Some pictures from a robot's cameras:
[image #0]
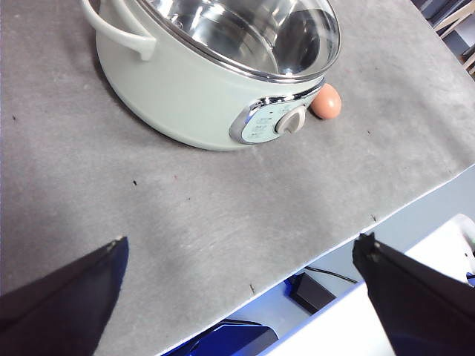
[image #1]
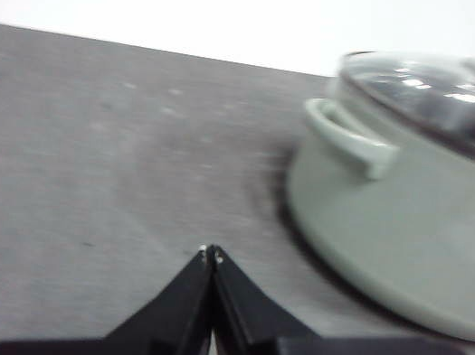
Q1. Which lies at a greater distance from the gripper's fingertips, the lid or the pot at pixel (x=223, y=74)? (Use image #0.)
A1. lid

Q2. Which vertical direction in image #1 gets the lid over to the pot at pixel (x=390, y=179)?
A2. down

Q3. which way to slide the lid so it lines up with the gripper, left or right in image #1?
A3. left

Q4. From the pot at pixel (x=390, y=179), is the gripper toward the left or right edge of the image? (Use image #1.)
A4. left

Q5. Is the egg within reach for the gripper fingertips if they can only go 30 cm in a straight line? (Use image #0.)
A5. no

